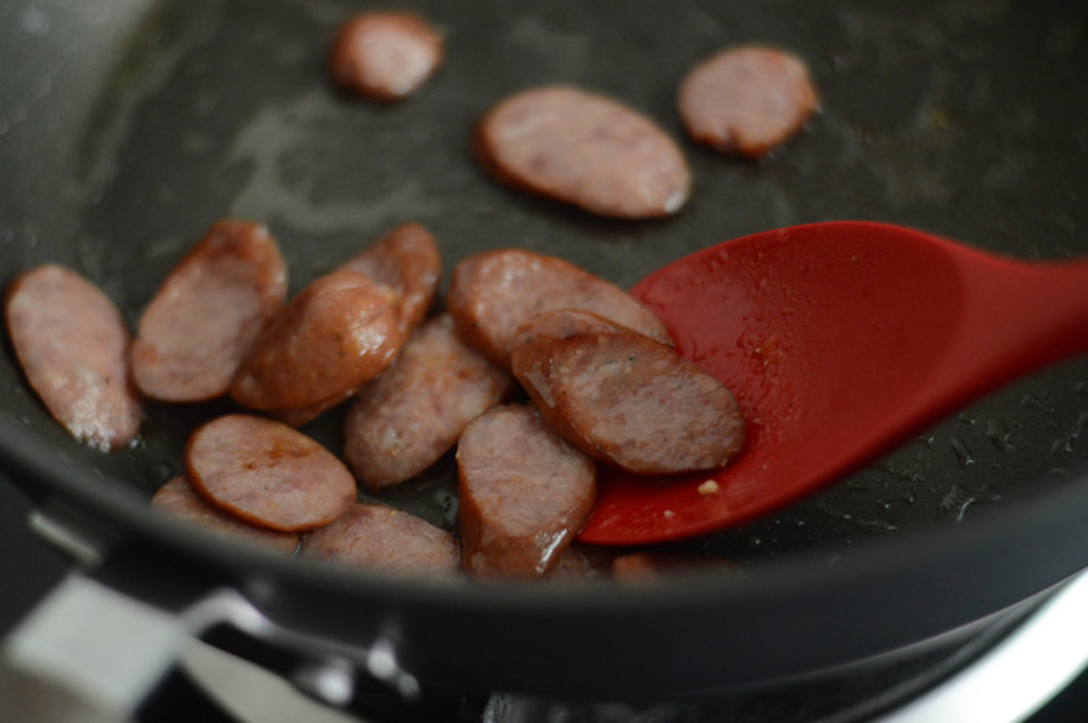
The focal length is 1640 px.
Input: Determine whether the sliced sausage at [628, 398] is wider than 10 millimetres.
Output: yes
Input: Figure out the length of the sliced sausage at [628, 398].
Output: 45 millimetres
